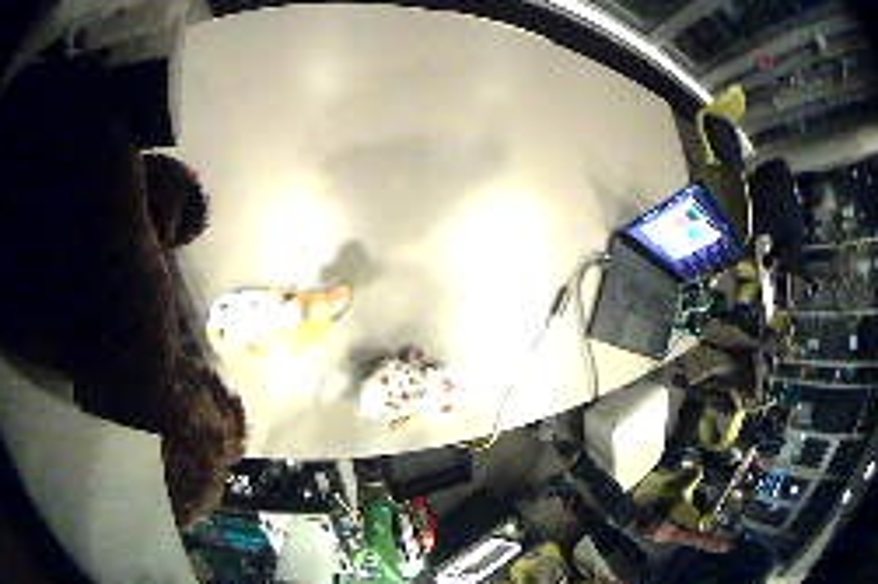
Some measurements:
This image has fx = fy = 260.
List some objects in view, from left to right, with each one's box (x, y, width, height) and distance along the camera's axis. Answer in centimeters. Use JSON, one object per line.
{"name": "orange and white plush toy", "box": [206, 287, 147, 63], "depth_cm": 29.3}
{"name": "laptop", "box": [588, 185, 154, 175], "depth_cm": 48.5}

